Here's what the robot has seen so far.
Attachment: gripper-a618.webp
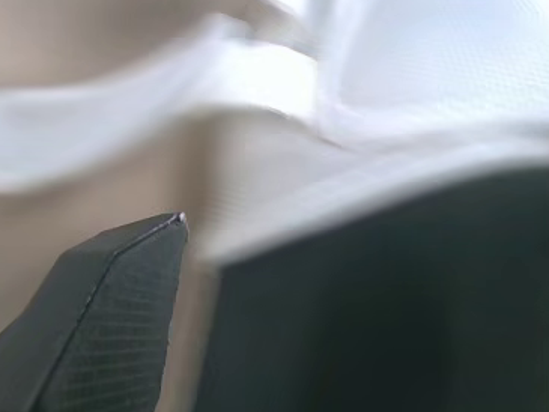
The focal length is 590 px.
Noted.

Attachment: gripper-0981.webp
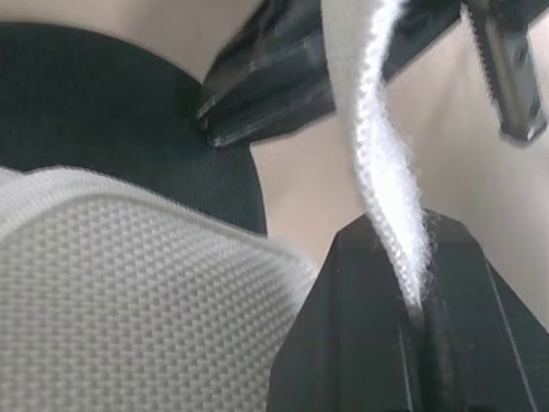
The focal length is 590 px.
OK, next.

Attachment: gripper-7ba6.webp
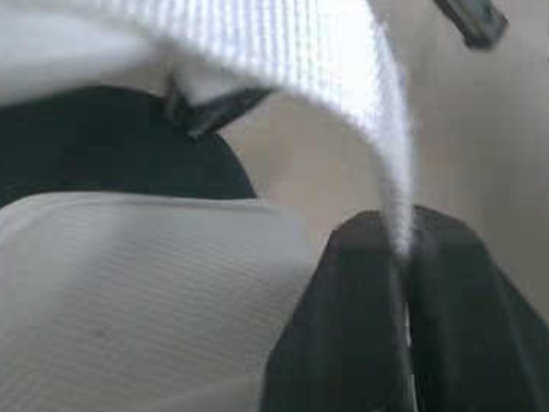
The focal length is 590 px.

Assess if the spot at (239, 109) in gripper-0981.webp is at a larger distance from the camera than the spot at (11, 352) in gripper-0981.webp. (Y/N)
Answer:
Y.
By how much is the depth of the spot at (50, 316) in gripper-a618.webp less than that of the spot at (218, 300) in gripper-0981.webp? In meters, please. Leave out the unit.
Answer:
0.032
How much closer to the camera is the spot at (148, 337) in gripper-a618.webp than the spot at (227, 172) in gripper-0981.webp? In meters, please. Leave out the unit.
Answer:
0.063
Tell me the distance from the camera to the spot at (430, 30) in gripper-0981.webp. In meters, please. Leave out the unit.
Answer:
0.149
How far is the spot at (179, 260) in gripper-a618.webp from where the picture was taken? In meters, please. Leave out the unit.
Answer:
0.100
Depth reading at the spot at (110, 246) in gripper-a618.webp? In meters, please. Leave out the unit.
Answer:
0.079
